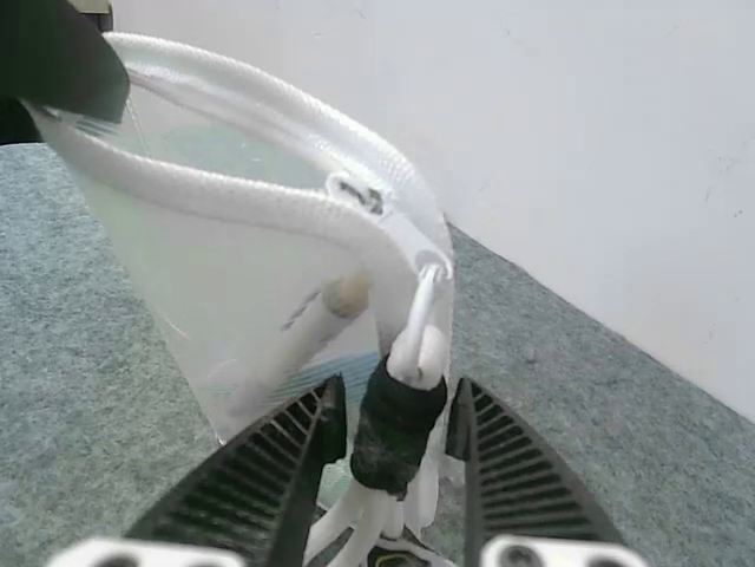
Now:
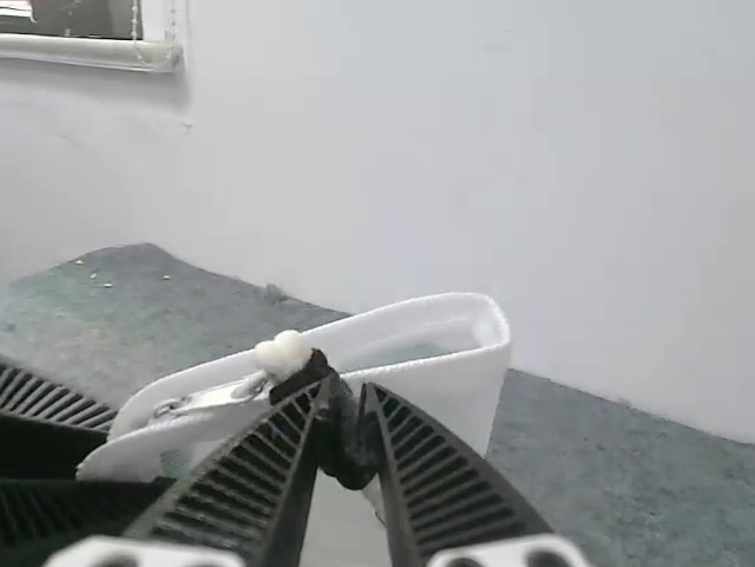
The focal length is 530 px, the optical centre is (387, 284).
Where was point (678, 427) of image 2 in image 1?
out of view
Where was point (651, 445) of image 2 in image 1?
out of view
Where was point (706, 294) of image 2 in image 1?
out of view
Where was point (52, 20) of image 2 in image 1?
out of view
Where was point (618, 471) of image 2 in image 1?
out of view
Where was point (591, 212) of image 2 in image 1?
out of view
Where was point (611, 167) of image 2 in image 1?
out of view
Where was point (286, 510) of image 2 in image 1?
on the gripper
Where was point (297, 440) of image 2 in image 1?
on the gripper
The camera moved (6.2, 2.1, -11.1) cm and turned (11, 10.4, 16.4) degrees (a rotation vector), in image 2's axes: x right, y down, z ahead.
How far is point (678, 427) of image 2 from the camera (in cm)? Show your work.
In image 1: out of view, so can't triangulate
Depth by eye ≈ 48.8 cm
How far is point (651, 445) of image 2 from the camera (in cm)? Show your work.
In image 1: out of view, so can't triangulate
Depth by eye ≈ 46.3 cm
